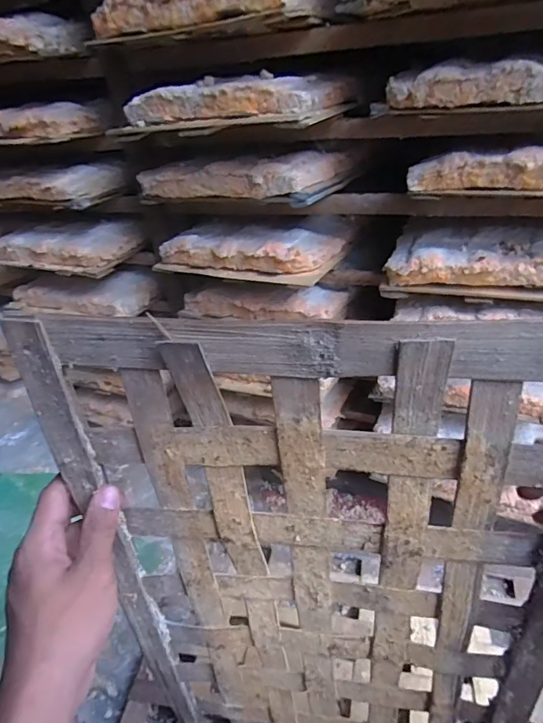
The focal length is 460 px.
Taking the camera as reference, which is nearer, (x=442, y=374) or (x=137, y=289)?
(x=442, y=374)

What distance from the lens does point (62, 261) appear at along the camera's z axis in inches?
26.09

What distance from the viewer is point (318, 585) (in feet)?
1.11

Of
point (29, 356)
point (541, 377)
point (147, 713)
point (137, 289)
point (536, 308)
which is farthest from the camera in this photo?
point (137, 289)

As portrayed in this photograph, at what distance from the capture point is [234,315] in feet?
2.07

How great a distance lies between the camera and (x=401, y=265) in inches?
19.62

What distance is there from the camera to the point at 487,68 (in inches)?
15.71

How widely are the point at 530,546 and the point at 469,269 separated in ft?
0.95

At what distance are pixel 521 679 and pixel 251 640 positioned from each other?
22.2cm

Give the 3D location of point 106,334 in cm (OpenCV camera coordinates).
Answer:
(-9.1, -1.4, 25.7)

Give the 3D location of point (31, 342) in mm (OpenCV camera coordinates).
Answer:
(-136, -10, 266)

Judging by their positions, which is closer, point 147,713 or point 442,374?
point 442,374

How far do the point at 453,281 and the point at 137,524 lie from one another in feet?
1.27

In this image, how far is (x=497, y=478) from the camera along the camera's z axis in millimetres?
251

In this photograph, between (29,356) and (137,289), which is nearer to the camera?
(29,356)

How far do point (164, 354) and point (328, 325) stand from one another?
0.296ft

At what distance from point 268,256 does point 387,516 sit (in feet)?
1.14

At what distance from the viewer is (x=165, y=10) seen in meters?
0.46

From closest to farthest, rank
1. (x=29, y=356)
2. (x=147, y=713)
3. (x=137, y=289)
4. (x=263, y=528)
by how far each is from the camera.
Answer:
(x=29, y=356) → (x=263, y=528) → (x=147, y=713) → (x=137, y=289)

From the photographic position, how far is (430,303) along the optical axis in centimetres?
54.0

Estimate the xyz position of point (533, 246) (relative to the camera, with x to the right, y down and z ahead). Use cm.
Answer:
(28.2, -12.3, 49.2)

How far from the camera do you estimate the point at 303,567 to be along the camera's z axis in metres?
0.33

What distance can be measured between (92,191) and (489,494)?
1.977 ft
